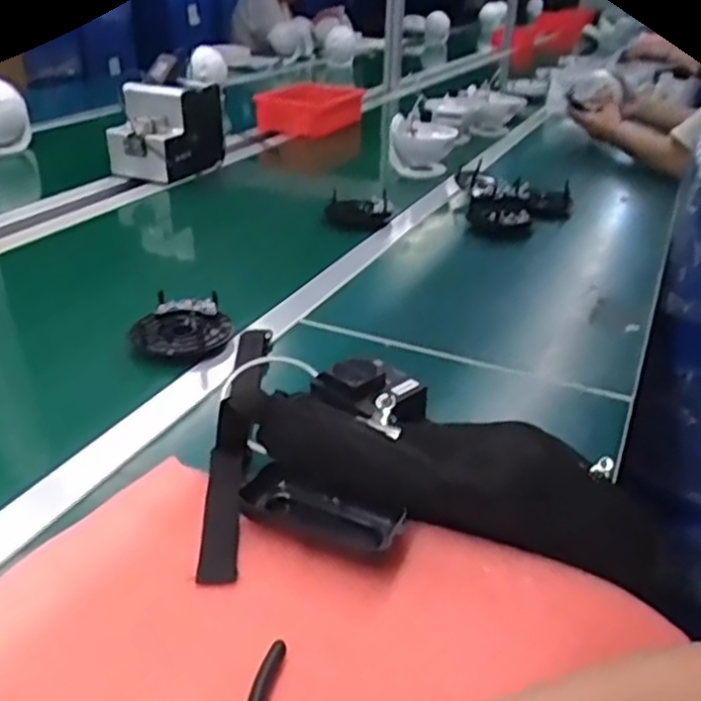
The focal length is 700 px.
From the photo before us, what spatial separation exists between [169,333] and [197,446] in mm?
183

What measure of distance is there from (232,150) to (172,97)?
0.31 m

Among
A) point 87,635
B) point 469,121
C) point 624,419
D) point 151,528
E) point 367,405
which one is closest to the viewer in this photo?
point 87,635

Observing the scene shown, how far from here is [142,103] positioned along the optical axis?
1224 mm

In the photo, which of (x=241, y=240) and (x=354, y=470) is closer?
(x=354, y=470)

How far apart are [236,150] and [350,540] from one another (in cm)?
119.4

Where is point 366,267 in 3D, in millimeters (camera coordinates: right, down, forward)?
(27, -135, 1147)

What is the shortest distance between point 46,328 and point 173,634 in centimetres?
109.6

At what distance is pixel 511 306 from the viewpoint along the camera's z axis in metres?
1.01

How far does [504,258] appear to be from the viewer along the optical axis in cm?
111.8

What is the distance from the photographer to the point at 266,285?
4.194 ft

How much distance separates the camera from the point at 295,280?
1.22 metres

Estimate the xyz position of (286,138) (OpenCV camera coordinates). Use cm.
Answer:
(-14.7, -48.9, 161.9)

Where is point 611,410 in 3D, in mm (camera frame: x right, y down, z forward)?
(241, 55, 650)

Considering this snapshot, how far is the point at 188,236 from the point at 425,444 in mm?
953

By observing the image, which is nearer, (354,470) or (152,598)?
(152,598)

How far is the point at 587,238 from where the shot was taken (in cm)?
115.0

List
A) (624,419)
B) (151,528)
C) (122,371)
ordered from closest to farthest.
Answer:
(151,528), (624,419), (122,371)

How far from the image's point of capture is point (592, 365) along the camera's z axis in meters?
0.82

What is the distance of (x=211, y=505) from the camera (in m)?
0.48

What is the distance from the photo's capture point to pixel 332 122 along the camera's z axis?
1.61 metres

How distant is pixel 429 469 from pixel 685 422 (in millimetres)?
769

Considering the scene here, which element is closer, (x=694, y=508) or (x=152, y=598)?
(x=152, y=598)
